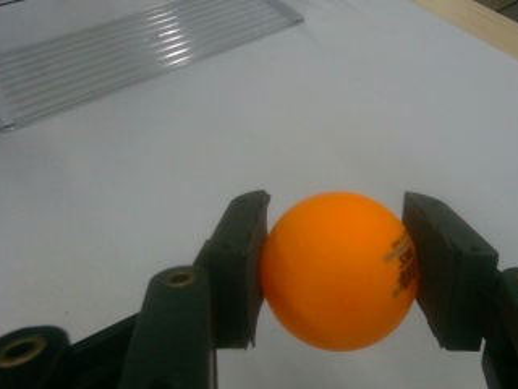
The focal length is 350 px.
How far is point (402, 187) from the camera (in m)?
0.214
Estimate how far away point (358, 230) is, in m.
0.078
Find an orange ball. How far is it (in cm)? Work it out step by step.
Position in the image: (339, 260)
Edge pixels: (339, 193), (339, 349)
Size in pixels = 349 - 193 = 156 px
Real size ~ 3.5 cm
Depth = focal length * real size / size in pixels = 350 * 3.5 / 156 = 7.9 cm
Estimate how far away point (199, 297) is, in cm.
6.2
